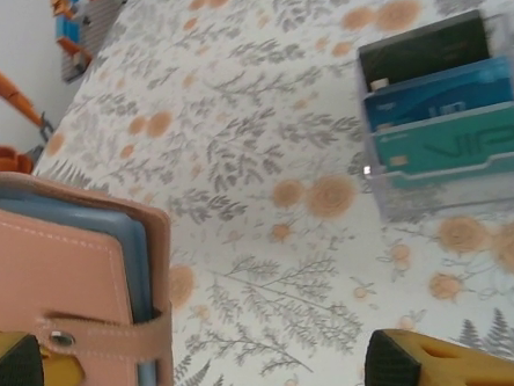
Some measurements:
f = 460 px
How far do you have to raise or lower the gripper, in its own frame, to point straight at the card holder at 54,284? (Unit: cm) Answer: down 3.2 cm
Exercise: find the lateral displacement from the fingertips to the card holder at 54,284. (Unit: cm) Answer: left 5.4 cm
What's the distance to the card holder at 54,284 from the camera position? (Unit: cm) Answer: ~16.5 cm
